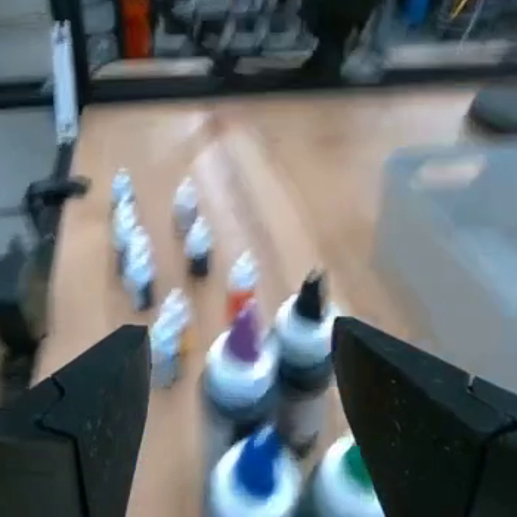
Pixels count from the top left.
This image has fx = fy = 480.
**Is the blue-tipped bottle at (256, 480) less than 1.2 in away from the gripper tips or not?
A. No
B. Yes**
A. No

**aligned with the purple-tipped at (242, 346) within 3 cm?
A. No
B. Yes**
A. No

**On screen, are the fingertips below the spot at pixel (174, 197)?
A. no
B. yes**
B. yes

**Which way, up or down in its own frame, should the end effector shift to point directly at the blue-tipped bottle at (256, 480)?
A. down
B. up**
A. down

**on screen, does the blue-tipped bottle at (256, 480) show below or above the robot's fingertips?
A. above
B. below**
B. below

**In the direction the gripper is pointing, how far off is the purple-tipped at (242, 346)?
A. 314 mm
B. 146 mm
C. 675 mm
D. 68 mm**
D. 68 mm

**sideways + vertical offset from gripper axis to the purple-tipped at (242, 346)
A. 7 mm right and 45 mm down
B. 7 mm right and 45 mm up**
A. 7 mm right and 45 mm down

